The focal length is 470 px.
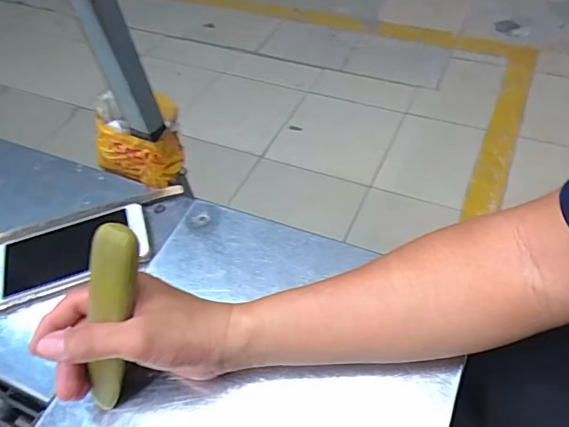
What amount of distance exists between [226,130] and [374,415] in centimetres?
133.4

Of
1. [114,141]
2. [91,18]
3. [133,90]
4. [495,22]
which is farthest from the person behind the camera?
[495,22]

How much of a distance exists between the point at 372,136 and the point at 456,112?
0.47 metres

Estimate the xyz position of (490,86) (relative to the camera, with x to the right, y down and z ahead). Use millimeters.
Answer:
(830, -510, 1842)

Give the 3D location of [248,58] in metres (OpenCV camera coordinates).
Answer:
(-0.147, -0.645, 1.976)

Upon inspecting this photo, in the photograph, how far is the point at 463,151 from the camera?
1.52 meters

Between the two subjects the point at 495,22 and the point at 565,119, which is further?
the point at 495,22

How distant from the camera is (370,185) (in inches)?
57.64

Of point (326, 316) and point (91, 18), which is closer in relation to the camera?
point (326, 316)

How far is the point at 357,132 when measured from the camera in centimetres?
168.1

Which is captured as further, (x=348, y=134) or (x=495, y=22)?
(x=495, y=22)

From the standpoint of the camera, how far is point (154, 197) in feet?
1.73

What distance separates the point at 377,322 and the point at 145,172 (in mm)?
342

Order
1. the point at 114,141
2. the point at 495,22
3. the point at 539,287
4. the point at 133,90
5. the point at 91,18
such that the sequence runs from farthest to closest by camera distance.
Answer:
the point at 495,22 > the point at 114,141 > the point at 133,90 > the point at 91,18 > the point at 539,287

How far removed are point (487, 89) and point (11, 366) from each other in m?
1.88

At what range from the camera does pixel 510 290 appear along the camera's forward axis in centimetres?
31.5

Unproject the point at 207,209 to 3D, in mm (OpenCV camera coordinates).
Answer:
(-79, -4, 499)

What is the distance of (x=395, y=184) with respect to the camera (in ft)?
4.82

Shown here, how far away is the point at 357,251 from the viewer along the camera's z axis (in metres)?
0.45

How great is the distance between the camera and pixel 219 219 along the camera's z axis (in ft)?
1.60

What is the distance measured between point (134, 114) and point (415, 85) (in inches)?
58.24

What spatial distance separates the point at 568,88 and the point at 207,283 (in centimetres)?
177.4

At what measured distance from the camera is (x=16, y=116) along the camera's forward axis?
1706mm
